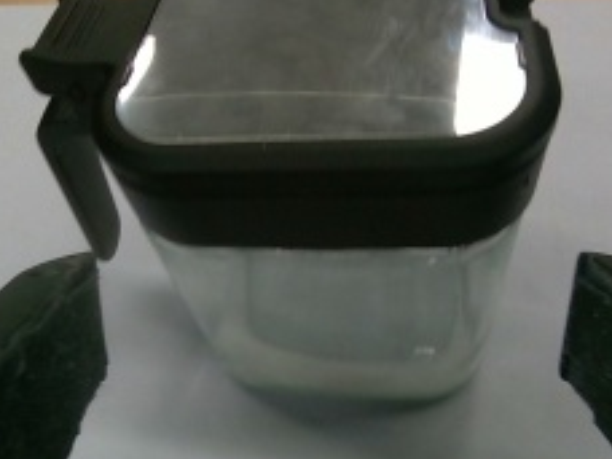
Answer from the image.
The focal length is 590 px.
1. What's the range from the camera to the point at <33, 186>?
About 21.9 cm.
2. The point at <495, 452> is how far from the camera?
About 14.0 cm.
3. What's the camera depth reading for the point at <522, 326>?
About 15.9 cm.
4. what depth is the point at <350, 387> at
About 15.0 cm.
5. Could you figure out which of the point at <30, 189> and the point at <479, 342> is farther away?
The point at <30, 189>.
